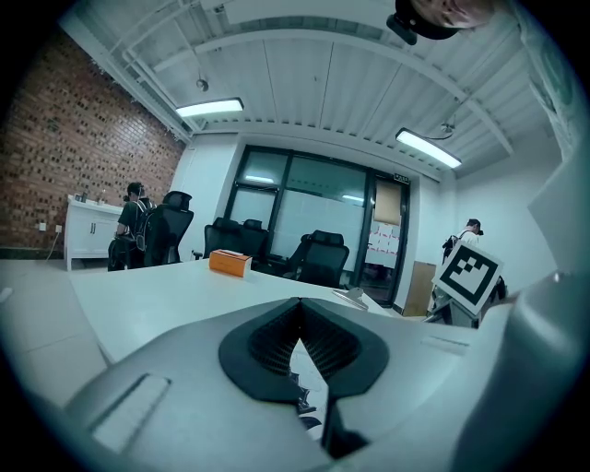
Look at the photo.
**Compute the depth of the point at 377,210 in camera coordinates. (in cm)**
It's 235.4 cm away.

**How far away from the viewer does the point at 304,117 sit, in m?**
Estimated at 1.854 m.

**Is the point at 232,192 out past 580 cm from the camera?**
no

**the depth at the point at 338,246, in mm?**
1454 mm from the camera.

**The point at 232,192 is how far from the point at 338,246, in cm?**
207.1 cm

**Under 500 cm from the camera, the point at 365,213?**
yes

